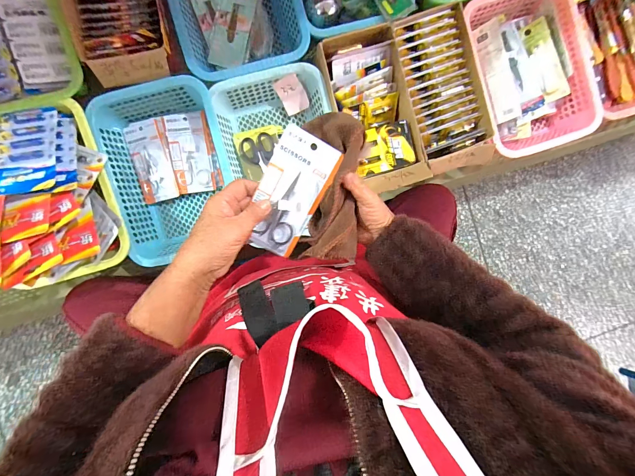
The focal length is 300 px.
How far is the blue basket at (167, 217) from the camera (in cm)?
57.5
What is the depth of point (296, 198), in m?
0.365
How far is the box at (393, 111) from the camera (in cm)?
57.0
